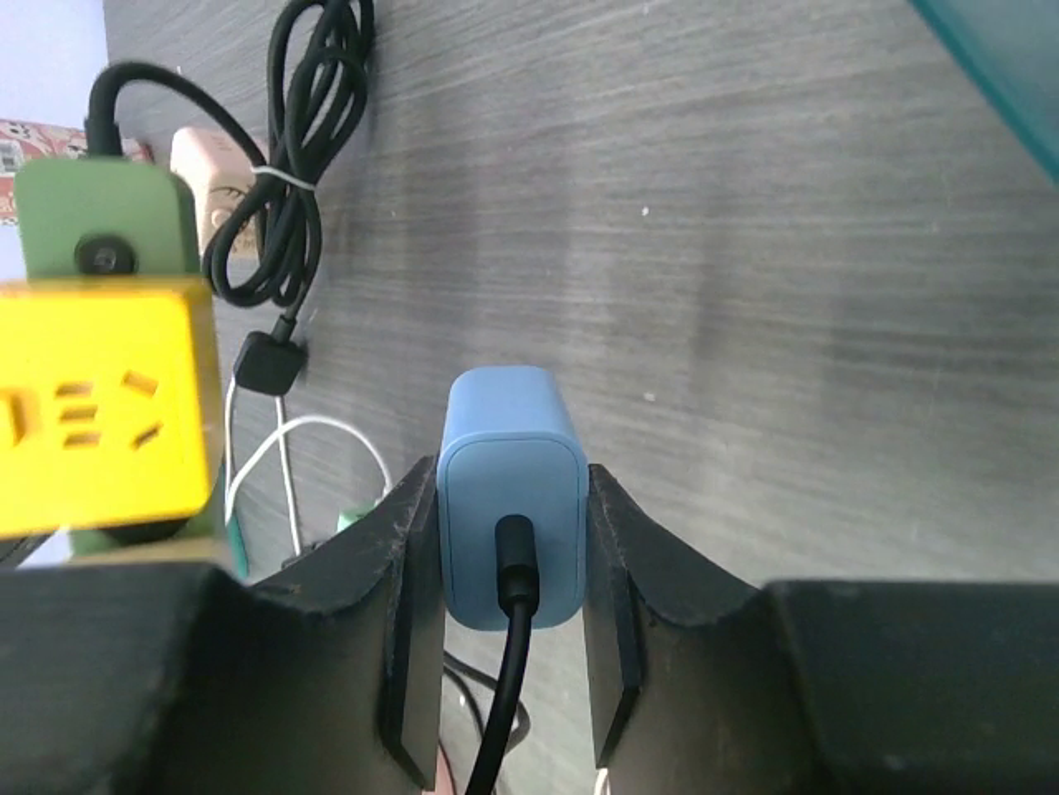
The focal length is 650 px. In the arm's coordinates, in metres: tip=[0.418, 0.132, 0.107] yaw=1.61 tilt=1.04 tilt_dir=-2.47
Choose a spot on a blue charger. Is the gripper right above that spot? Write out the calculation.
Blue charger: pixel (513, 456)
Spot straight below the gripper: (718, 432)
Offset right in the picture ≈ 0.021 m (as if seen from straight overhead; perspective puts the point's pixel left of the landing spot)
Offset up in the picture ≈ 0.011 m (as if seen from straight overhead; perspective puts the point's pixel below the landing spot)
Picture right, in the arm's axes = (cos(yaw), sin(yaw)) = (cos(1.61), sin(1.61)) = (-0.039, 0.999)
Picture up, in the arm's axes = (-sin(yaw), cos(yaw)) = (-0.999, -0.039)
Move = offset right * picture right + offset up * picture up = 0.021 * (-0.039, 0.999) + 0.011 * (-0.999, -0.039) = (-0.012, 0.021) m
Goal = tip + move = (0.418, 0.132) + (-0.012, 0.021) = (0.406, 0.153) m
Length of the move = sqrt((-0.012)^2 + 0.021^2) = 0.024 m
Lined up (within 0.02 m)? 0.024 >= 0.02, so no
